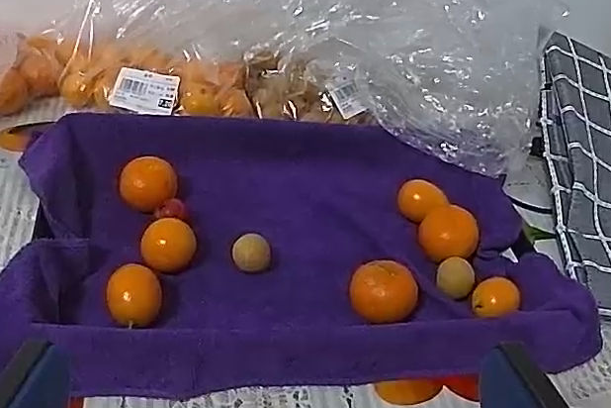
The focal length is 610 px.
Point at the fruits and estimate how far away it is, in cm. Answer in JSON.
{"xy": [385, 291], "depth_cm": 35.4}
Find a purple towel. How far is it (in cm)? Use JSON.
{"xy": [286, 341], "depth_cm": 31.0}
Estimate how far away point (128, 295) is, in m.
0.33
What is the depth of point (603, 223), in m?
0.46
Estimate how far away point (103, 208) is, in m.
0.41
